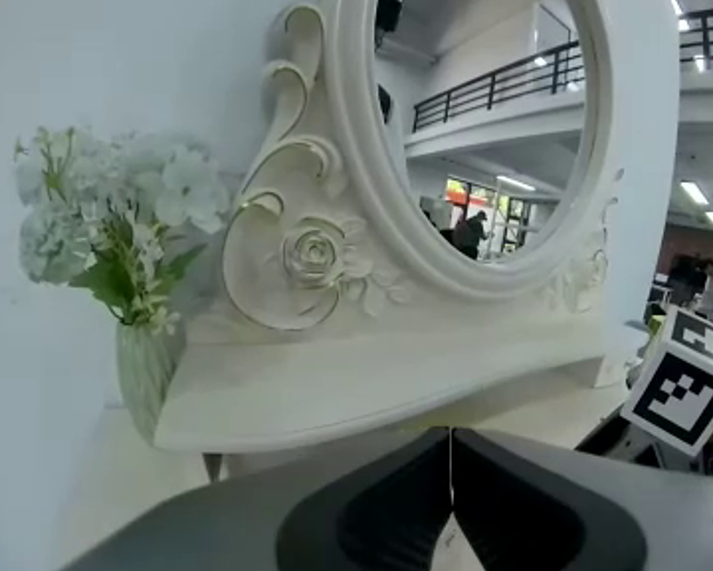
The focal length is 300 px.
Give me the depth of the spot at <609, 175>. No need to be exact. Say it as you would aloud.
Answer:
forty centimetres
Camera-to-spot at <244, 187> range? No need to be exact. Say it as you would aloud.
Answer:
twenty-seven centimetres
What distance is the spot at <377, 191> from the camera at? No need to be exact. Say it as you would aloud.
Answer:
thirty centimetres
